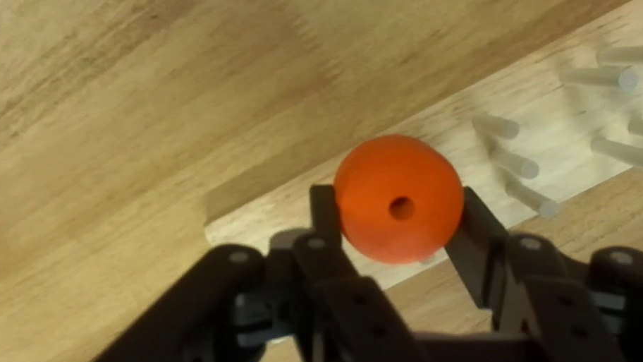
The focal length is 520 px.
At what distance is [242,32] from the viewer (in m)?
0.186

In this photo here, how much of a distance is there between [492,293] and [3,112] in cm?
18.1

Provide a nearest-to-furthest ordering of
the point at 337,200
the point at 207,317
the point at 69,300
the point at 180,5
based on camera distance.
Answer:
the point at 207,317 → the point at 337,200 → the point at 180,5 → the point at 69,300

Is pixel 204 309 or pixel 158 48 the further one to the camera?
pixel 158 48

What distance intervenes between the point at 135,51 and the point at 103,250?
79 millimetres

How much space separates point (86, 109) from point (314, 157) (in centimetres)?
8.8

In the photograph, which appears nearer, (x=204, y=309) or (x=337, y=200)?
(x=204, y=309)

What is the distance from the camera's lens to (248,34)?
7.35 inches

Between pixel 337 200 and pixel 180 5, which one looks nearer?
pixel 337 200

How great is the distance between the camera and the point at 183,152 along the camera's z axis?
0.641 feet

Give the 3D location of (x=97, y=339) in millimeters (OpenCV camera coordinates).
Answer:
(-92, 65, 210)

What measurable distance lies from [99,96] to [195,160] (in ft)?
0.141

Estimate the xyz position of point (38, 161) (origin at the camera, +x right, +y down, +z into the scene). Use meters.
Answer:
(-0.109, -0.007, 0.194)

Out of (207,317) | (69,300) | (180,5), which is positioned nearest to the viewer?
(207,317)

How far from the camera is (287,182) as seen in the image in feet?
0.630

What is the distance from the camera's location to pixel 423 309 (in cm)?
21.2

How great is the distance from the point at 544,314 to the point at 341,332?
0.037m

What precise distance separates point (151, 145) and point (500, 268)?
131 millimetres

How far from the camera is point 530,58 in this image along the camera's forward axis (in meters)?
0.181

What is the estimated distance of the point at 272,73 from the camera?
19.0 centimetres

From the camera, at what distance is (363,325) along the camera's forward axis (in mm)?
91

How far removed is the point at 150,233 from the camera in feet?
0.662

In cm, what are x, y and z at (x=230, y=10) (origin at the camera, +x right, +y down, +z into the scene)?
(-3.3, -6.2, 18.5)
